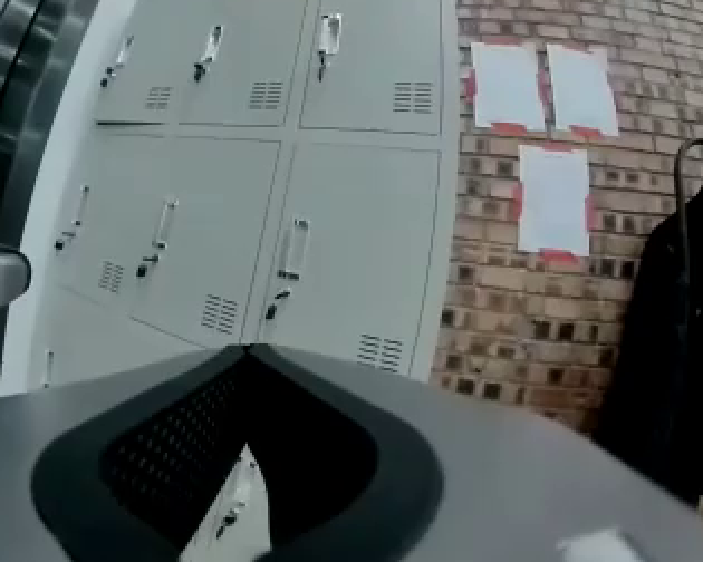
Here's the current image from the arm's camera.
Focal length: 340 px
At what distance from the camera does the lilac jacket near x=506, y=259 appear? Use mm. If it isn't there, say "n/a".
n/a
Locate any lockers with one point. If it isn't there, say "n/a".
x=262, y=159
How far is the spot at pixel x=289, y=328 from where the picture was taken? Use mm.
598 millimeters, roughly.
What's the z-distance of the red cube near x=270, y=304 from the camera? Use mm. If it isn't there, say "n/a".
n/a
